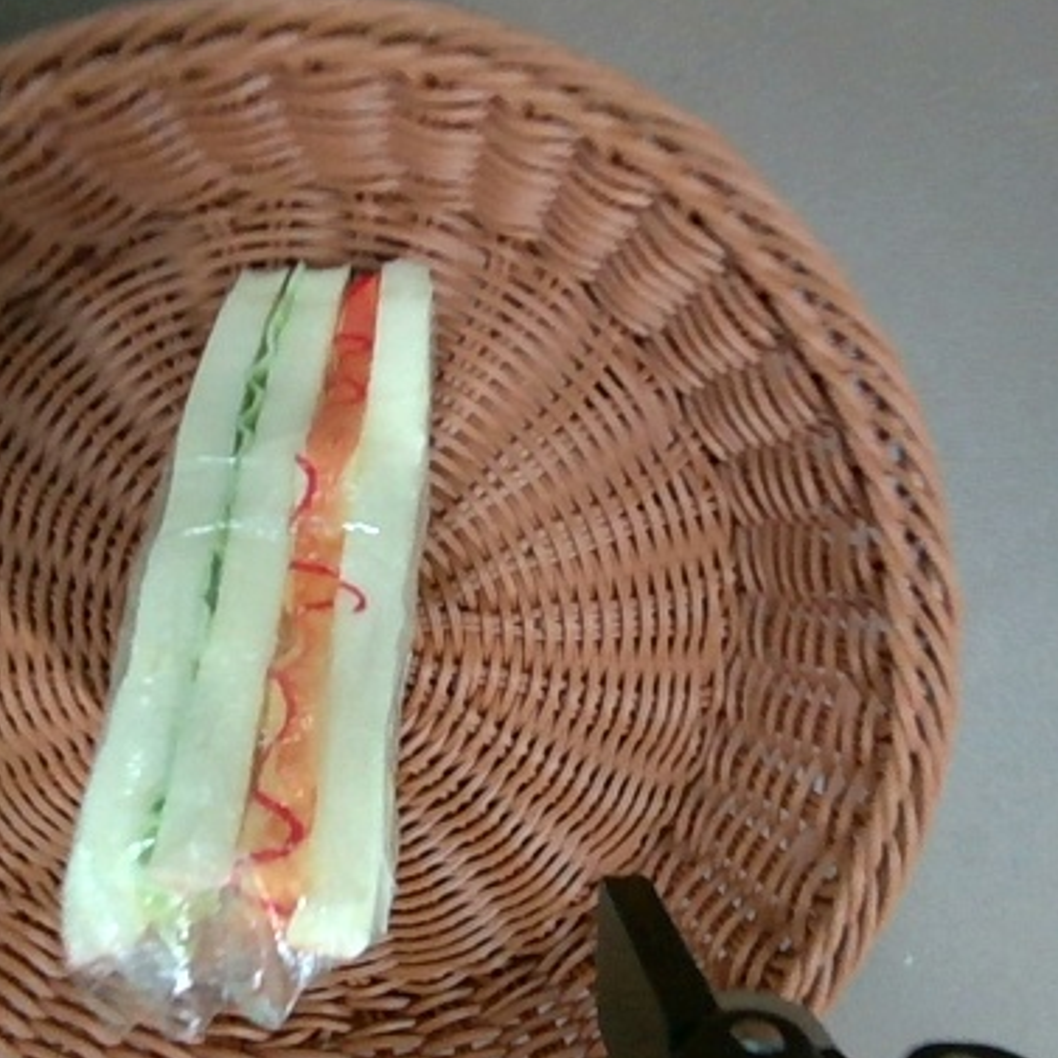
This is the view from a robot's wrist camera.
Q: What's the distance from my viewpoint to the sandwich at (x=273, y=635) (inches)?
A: ~8.3 inches
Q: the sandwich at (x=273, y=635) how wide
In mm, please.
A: ~56 millimeters
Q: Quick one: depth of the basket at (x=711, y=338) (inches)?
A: ~10.0 inches
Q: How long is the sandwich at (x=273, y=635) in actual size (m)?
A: ~0.156 meters
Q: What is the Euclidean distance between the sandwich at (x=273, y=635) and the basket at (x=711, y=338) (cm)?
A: ~12.3 centimeters
